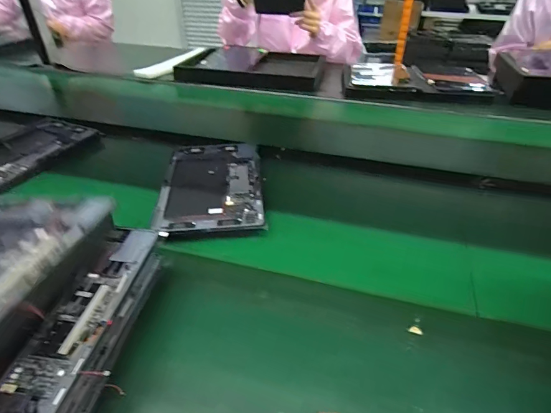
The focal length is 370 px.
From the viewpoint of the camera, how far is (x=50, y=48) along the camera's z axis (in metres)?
1.248

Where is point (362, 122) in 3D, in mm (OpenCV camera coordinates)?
(268, -259, 1117)

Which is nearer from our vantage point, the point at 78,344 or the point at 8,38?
the point at 78,344

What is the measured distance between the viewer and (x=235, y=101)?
120.8cm

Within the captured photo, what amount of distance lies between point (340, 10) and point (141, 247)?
3.863 ft

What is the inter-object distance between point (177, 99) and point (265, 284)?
0.898m

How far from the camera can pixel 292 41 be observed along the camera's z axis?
1.301 m

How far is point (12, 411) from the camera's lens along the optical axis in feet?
0.947

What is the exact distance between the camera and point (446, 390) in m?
0.374

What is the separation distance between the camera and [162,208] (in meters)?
0.574

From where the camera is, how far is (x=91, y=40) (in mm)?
1752

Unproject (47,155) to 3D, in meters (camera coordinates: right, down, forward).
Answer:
(-0.472, -0.106, 0.771)

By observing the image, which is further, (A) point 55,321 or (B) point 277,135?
(B) point 277,135

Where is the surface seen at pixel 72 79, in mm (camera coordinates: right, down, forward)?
(-646, -407, 1183)

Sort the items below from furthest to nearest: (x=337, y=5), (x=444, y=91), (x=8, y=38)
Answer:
1. (x=8, y=38)
2. (x=337, y=5)
3. (x=444, y=91)

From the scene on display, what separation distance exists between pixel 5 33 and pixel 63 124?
1638mm

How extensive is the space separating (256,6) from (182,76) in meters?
0.315

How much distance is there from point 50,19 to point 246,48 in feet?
3.067

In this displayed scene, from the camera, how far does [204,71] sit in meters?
1.090

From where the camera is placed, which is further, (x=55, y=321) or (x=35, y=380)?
(x=55, y=321)

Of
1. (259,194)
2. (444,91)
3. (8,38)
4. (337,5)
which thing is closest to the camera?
(259,194)

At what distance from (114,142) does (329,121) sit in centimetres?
63.5

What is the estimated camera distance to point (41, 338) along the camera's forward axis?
0.337 meters
